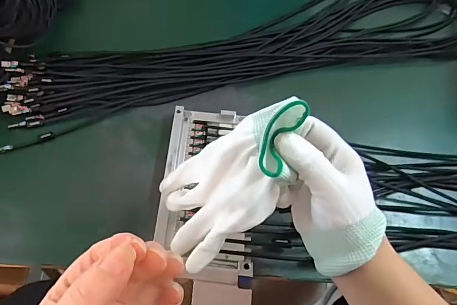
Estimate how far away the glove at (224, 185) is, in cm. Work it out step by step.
Endpoints: (169, 210), (306, 103)
Physical size ≈ 14.5 cm
Apparent size = √((306 - 169)² + (210 - 103)²) = 174 px
Focal length ≈ 370 px
Depth = focal length · physical size / apparent size = 370 · 14.5 / 174 = 30.8 cm
